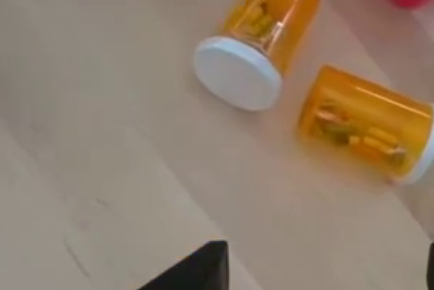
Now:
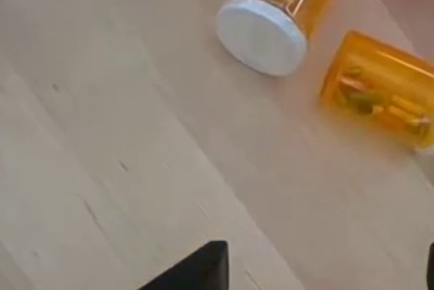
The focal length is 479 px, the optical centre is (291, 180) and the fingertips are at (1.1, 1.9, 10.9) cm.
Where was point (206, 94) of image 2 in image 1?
[185, 131]
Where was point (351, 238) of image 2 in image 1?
[333, 269]
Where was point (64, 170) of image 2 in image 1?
[44, 210]
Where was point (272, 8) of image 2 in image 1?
[247, 47]
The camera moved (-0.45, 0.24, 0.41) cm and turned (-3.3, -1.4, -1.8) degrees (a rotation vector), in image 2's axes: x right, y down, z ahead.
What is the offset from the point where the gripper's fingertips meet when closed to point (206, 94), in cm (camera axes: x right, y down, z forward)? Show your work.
Same point in image 1: (185, 131)
Lens distortion: small
With the camera's turn undone = (185, 131) rotated by (3.3, 1.4, 1.8) degrees = (198, 100)
Disparity in x = 198 - 206 = -8 px, too small to triangulate
Estimated depth ≈ 24.7 cm
Right of the camera = (x - centre x) · depth / focal length = (206 - 291) · 24.7 / 479 = -4.4 cm
Down from the camera = (y - centre y) · depth / focal length = (94 - 180) · 24.7 / 479 = -4.4 cm
Offset = (right, down, depth) - fingertips = (-4.4, -4.4, 24.7) - (1.1, 1.9, 10.9) = (-5.5, -6.3, 13.8) cm
Is that point where the fingertips would close? no
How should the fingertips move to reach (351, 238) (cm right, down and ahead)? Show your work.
Same point in image 1: (333, 269)
Lens distortion: small, but the point shifts too little to triangulate reliably
Estimated depth ≈ 25.8 cm
Right of the camera = (x - centre x) · depth / focal length = (351 - 291) · 25.8 / 479 = 3.2 cm
Down from the camera = (y - centre y) · depth / focal length = (238 - 180) · 25.8 / 479 = 3.1 cm
Offset = (right, down, depth) - fingertips = (3.2, 3.1, 25.8) - (1.1, 1.9, 10.9) = (2.1, 1.2, 14.9) cm
Is that point where the fingertips would close? no
